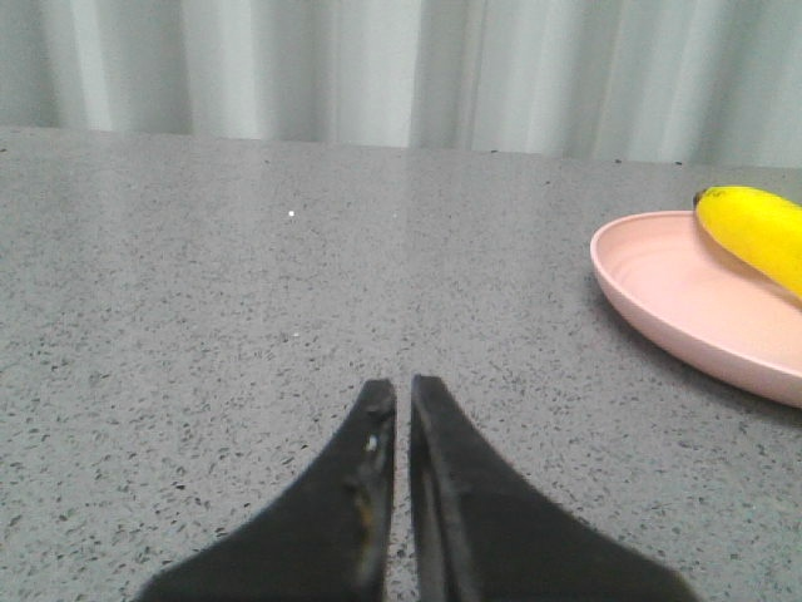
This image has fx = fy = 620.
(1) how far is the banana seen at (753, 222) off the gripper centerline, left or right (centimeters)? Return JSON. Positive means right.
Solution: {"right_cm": 20.3}
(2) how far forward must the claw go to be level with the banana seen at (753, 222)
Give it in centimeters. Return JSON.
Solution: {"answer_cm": 24.1}
